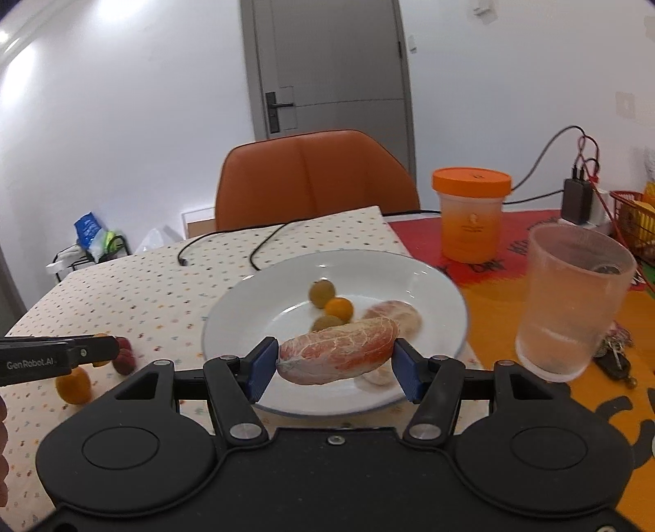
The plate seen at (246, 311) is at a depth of 10.6in.
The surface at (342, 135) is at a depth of 28.1in.
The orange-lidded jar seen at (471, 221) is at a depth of 13.0in.
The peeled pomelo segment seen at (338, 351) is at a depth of 4.8in.
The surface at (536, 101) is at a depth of 24.2in.
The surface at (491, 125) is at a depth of 34.7in.
